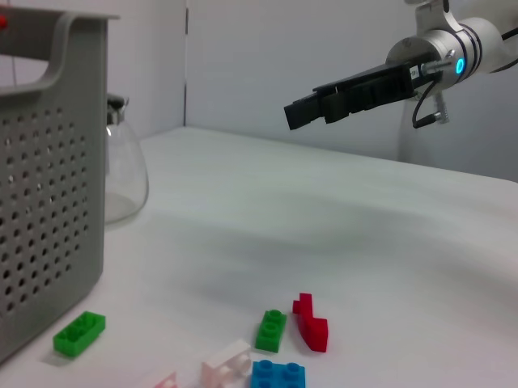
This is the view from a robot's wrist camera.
Prompt: More than 0.04m wide: is that true of the green block at (78, 335)? (Y/N)
Response: N

Prompt: How far is the green block at (78, 335) located from the grey-green storage bin at (53, 117)? Give it in m.
Response: 0.135

Prompt: Tell me the distance between the camera and the green block at (78, 335). Give it in m.
Response: 0.310

Prompt: How long is the green block at (78, 335), as best you can tell? Give it in m.
Response: 0.033

Prompt: For this image, determine the depth of the grey-green storage bin. Give it in m.
Response: 0.285

